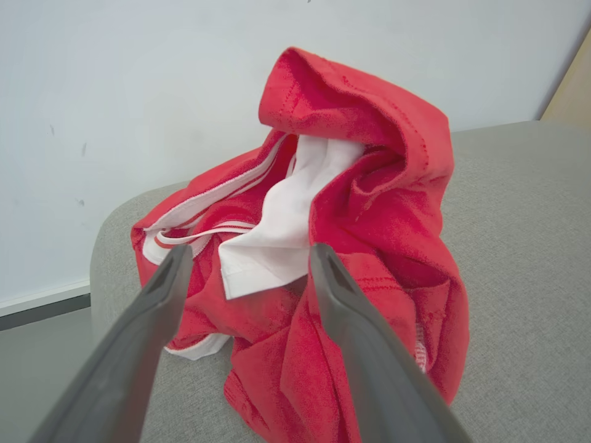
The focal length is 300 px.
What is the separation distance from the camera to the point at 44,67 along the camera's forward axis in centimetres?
34.9

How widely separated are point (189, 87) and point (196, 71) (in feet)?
0.081

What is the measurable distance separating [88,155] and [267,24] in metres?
0.334

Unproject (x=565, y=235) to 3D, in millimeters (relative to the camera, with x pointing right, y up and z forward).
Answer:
(268, -15, 313)

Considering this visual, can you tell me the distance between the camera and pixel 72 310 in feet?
1.788

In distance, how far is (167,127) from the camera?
1.515 feet

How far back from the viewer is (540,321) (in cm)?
22.9

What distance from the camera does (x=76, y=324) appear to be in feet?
1.715

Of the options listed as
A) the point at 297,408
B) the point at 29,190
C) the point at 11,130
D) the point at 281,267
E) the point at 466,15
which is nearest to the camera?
the point at 297,408

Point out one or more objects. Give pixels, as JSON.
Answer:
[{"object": "clothing", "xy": [359, 210]}]

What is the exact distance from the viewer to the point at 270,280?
0.135m

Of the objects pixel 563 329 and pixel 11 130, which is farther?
pixel 11 130

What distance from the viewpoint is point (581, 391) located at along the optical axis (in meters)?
0.190

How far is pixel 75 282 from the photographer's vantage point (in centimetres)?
52.7

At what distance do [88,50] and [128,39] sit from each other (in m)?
0.054

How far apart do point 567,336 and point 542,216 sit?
157mm

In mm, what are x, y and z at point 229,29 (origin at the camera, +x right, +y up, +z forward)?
(-94, 273, 428)

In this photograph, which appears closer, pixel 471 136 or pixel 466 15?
pixel 471 136
